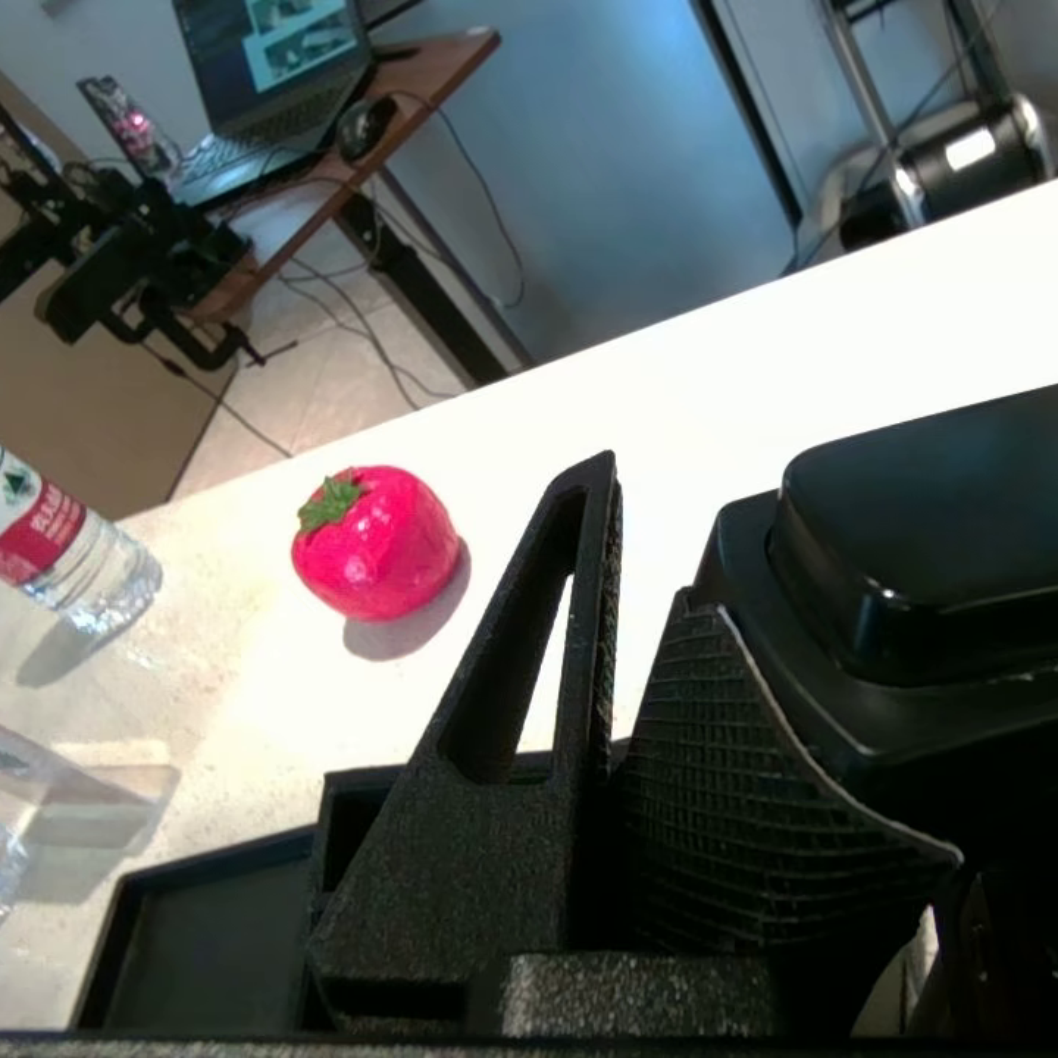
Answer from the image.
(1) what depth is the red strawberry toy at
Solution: about 45 cm
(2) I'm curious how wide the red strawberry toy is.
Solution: about 8 cm
